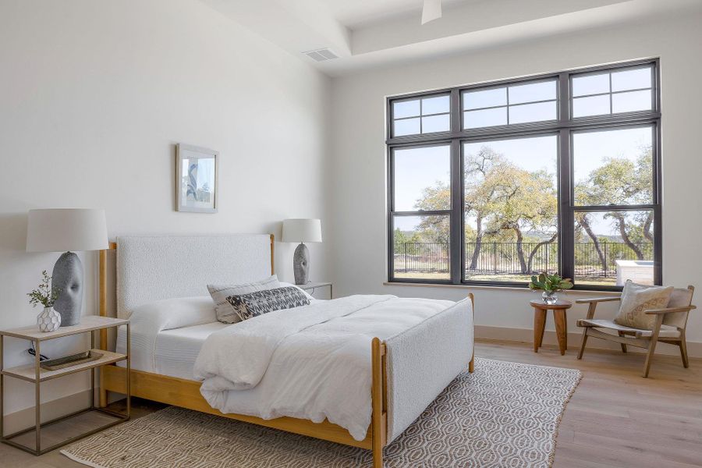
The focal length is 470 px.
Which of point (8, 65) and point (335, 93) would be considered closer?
point (8, 65)

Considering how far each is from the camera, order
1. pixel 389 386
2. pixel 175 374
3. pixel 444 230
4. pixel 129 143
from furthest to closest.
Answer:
1. pixel 444 230
2. pixel 129 143
3. pixel 175 374
4. pixel 389 386

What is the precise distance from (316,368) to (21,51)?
2.52 metres

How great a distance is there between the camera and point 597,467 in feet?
7.69

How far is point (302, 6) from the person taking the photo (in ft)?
14.4

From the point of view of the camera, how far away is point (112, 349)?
3295mm

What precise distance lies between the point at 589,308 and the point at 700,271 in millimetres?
1026

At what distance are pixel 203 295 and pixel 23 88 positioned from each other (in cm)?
186

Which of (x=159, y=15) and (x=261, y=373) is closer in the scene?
(x=261, y=373)

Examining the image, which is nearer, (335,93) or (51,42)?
(51,42)

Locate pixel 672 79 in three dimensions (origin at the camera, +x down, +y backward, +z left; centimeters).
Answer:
(-146, -444, -303)

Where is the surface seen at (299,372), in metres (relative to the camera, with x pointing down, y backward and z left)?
(0.71, -2.42, 0.26)

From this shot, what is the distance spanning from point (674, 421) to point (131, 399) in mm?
3590

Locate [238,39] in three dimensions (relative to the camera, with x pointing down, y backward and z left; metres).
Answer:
(-1.84, -4.46, 1.07)

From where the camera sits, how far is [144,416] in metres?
3.04

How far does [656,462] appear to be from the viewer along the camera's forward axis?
2.39 metres

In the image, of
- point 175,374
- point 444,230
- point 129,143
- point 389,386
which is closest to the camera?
point 389,386

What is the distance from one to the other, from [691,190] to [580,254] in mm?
1119

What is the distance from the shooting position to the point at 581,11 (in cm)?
426

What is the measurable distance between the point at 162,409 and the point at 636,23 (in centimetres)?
532

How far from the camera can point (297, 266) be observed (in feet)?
16.4

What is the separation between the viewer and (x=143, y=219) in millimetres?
3527

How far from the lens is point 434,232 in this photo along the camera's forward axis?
18.5 ft
